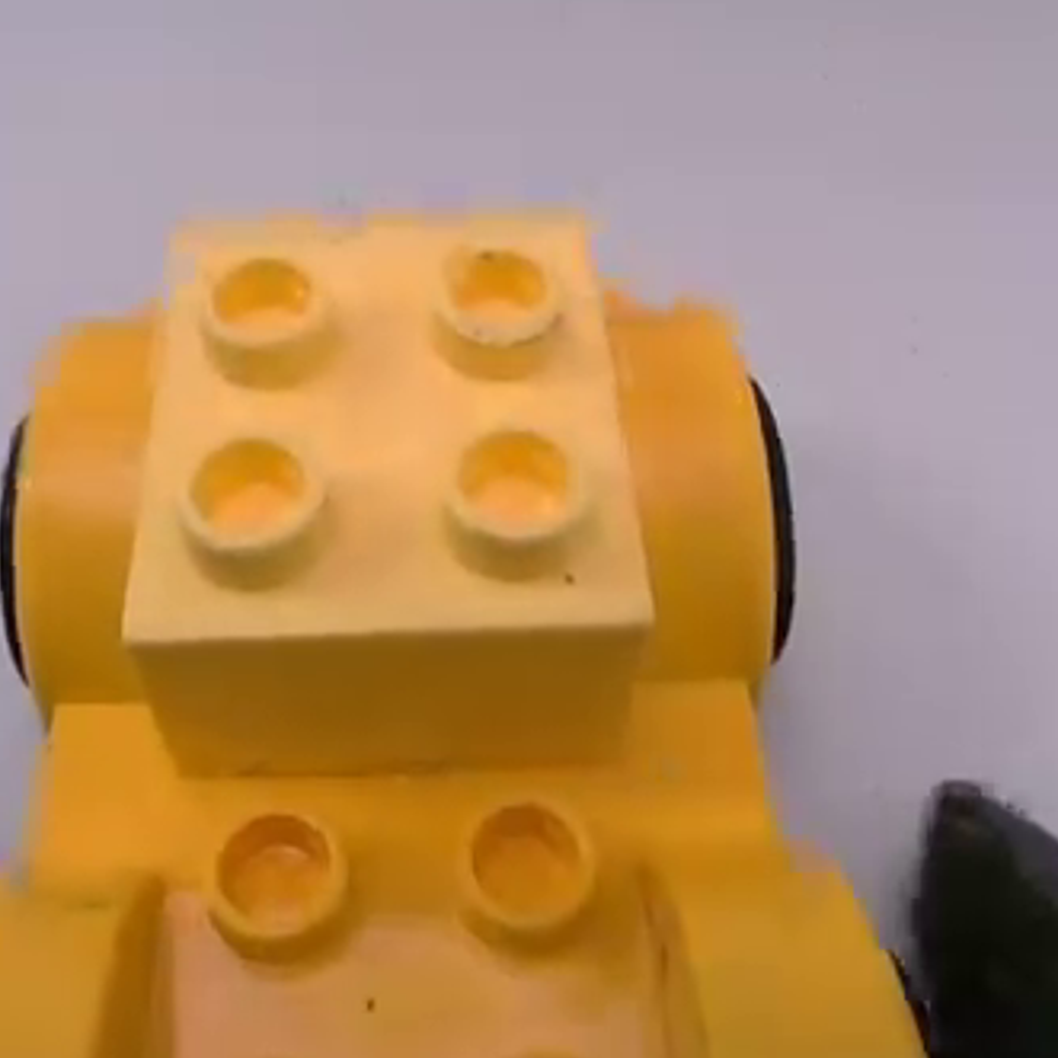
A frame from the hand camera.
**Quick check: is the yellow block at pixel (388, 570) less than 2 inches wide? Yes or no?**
Yes

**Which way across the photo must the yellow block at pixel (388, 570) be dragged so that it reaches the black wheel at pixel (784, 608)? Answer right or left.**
Right

